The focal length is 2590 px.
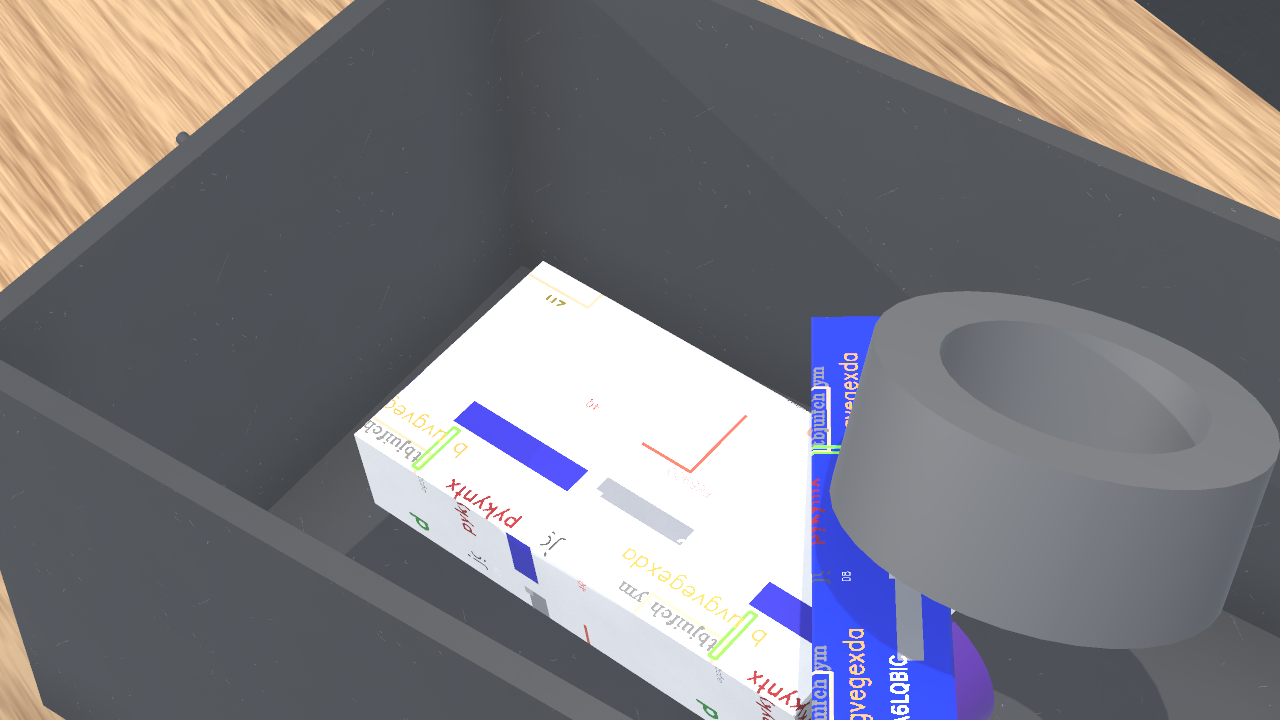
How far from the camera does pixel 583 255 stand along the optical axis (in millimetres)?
959

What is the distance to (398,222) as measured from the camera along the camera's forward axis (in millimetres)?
898

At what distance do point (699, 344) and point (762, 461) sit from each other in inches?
7.15

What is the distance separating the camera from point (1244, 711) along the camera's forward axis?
0.839m

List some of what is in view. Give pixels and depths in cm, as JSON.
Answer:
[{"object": "box", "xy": [617, 492], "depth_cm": 77.2}]

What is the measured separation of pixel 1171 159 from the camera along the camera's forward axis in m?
1.025

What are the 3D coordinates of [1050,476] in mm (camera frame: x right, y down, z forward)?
(103, 29, 651)

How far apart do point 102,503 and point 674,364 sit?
18.3 cm

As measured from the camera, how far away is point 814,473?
0.755 m

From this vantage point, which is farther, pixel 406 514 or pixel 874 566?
pixel 406 514

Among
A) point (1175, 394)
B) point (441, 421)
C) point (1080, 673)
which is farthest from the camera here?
point (1080, 673)

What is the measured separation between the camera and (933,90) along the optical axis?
0.798 meters

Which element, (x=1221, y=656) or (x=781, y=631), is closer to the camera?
(x=781, y=631)

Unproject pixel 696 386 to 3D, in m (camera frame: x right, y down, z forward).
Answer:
(0.017, 0.008, 0.795)

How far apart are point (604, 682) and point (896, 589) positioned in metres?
0.164

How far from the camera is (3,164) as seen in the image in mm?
1037

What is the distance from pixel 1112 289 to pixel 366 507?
273mm

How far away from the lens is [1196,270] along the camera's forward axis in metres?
0.777
